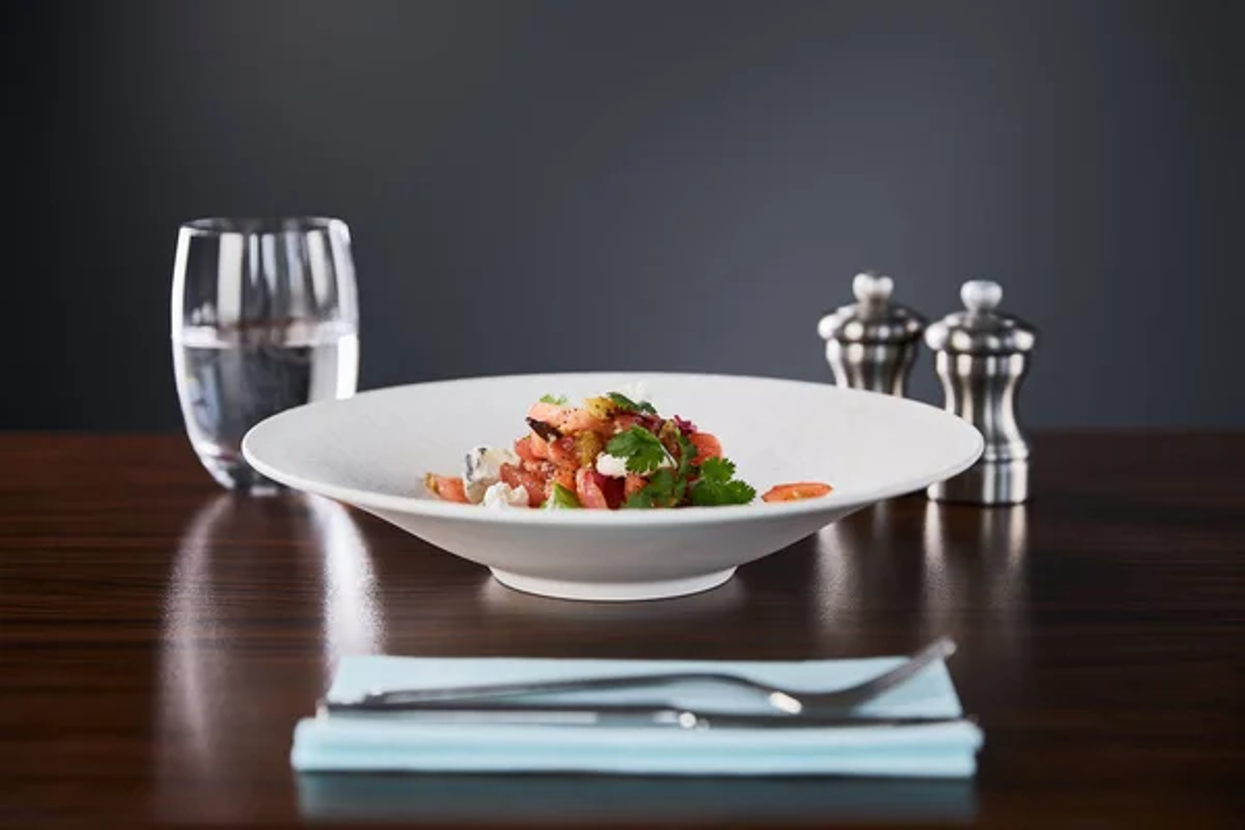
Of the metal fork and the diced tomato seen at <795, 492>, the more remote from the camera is the diced tomato.
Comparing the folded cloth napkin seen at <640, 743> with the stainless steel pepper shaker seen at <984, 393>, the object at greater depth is the stainless steel pepper shaker.
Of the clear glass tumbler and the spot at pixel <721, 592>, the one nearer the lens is the spot at pixel <721, 592>.
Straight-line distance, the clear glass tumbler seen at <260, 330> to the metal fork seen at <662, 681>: 38.1 centimetres.
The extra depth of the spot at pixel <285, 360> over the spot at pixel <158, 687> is 27.0 centimetres.
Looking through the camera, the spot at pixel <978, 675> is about 94.7 centimetres away.
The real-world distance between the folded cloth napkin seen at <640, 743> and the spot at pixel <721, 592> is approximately 19.7 centimetres.
